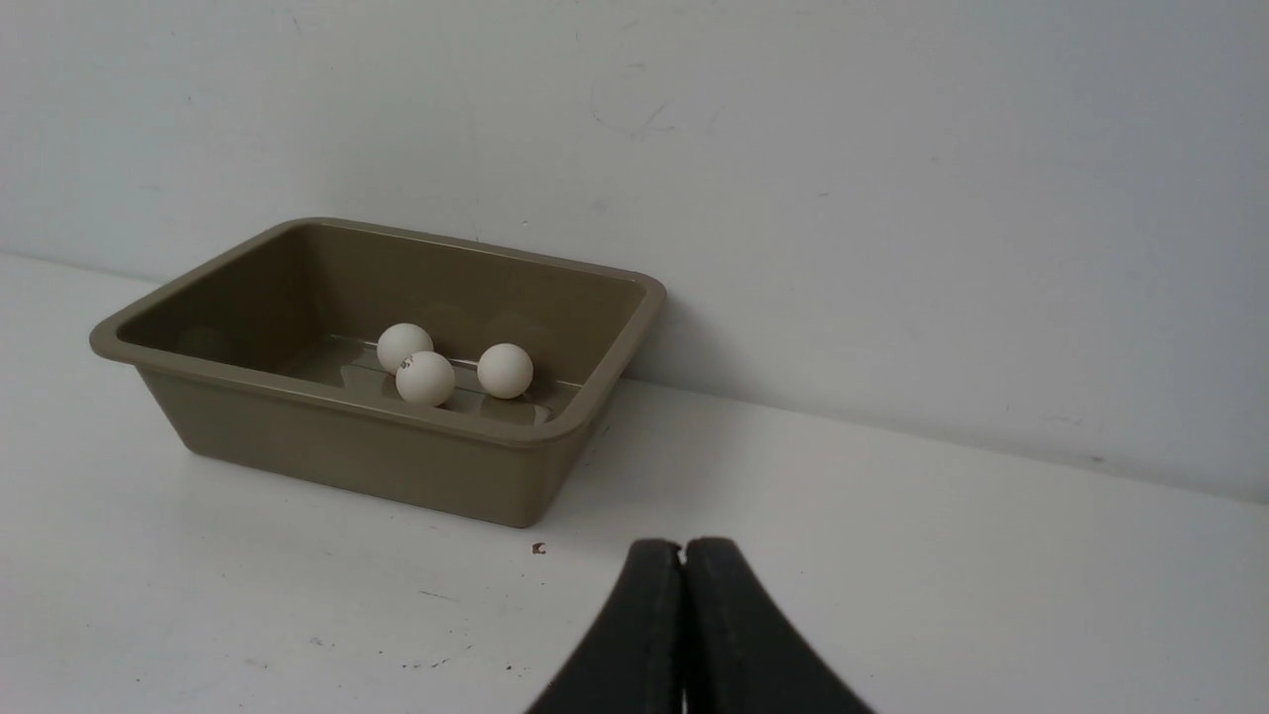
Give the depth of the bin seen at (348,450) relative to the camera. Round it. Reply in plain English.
53 centimeters or so.

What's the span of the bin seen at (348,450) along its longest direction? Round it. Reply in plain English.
I'd say 31 centimeters.

